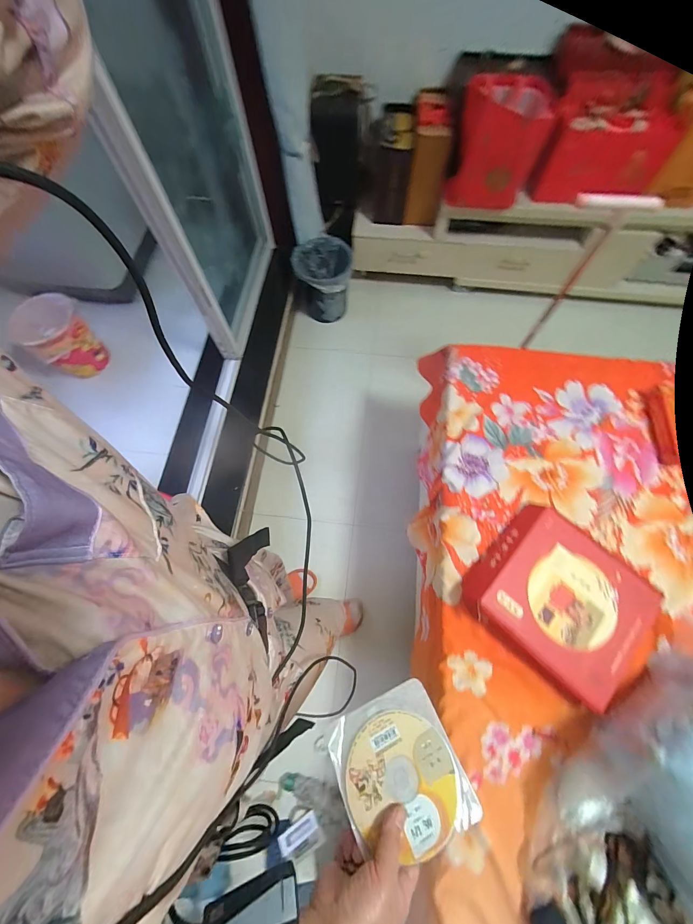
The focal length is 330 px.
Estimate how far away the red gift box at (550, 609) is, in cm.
67.4
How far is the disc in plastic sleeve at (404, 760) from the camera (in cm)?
35.6
